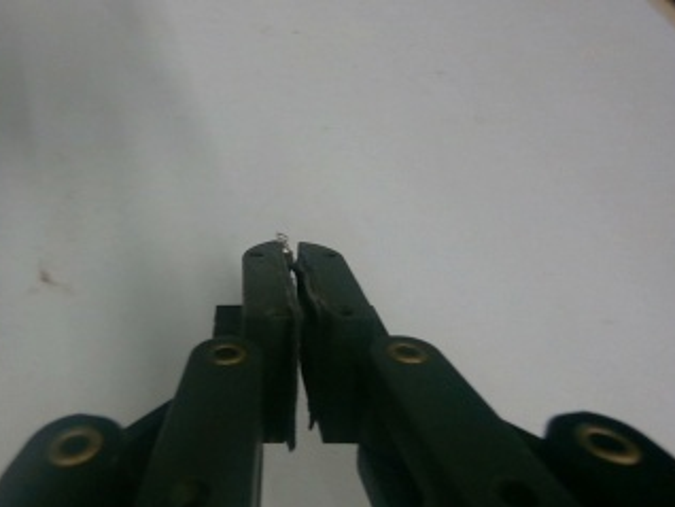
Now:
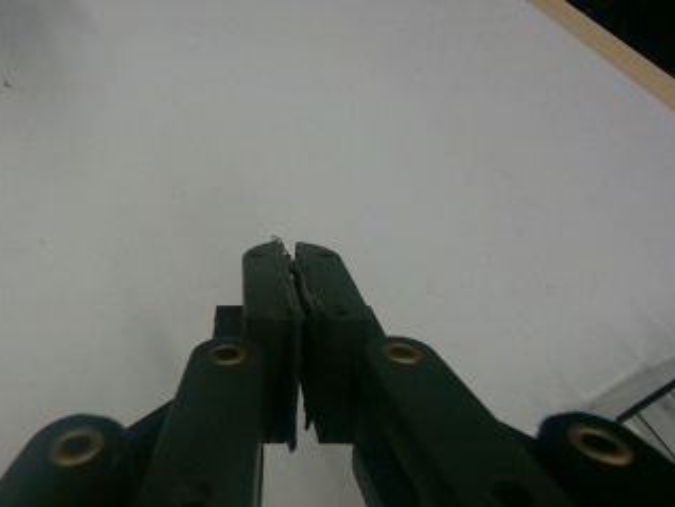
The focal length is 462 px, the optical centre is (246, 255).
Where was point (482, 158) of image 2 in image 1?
out of view
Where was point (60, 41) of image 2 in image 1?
[149, 171]
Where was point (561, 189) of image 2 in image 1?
out of view
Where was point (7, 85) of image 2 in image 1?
[42, 274]
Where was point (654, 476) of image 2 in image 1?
on the gripper
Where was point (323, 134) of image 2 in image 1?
hidden
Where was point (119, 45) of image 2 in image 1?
[249, 190]
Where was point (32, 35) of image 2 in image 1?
[103, 152]
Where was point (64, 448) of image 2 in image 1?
on the gripper
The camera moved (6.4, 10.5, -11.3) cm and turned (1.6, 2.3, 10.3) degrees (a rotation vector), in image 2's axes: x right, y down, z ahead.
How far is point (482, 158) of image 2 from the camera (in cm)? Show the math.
Match in image 1: out of view, so can't triangulate
Depth ≈ 26.6 cm
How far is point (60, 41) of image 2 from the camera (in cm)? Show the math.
Match in image 1: (149, 171)
Lens distortion: small
Corrected for the turn = (149, 171) rotated by (-1.6, -2.3, -10.3) degrees = (118, 204)
Shift in y = 204 − 41 = 163 px
Pixels from centre = 204 − 255 = -51 px
Depth = (focal length × move down − pixels from centre × move ahead) ÷ shift = (462 × 10.5 − (-51) × (-11.3)) ÷ 163 = (4851 − 576.3) ÷ 163 = 4274.7 ÷ 163 = 26.2 cm
